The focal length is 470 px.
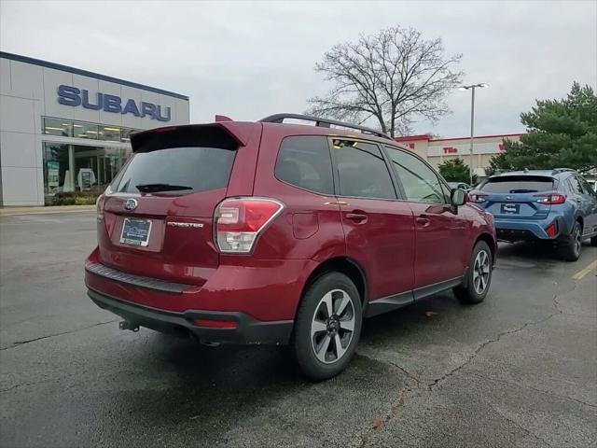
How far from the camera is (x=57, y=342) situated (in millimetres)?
4133

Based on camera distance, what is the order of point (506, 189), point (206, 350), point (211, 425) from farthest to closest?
point (506, 189) > point (206, 350) > point (211, 425)

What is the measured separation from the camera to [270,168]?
3.08 metres

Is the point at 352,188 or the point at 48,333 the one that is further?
the point at 48,333

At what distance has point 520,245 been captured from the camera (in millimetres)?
10641

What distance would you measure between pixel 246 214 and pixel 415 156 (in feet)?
8.28

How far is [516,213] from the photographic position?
839cm

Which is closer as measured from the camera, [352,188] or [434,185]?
[352,188]

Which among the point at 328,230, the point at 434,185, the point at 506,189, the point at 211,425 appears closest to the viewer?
the point at 211,425

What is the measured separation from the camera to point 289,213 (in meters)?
3.01

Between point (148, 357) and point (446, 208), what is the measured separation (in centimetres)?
313

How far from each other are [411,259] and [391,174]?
78cm

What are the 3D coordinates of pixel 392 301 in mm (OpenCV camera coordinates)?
(791, 649, 3967)

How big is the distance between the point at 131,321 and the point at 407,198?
99.7 inches

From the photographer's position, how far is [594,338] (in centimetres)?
444

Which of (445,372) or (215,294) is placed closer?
(215,294)

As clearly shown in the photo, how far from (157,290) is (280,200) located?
0.97 meters

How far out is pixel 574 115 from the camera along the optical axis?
29.6 m

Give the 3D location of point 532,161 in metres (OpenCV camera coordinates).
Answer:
(14.91, -4.02, 30.02)

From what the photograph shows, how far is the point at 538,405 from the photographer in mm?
3076

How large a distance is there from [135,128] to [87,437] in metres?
28.3

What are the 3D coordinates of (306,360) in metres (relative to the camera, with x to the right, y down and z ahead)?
(0.05, 0.93, 3.20)

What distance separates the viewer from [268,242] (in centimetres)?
289
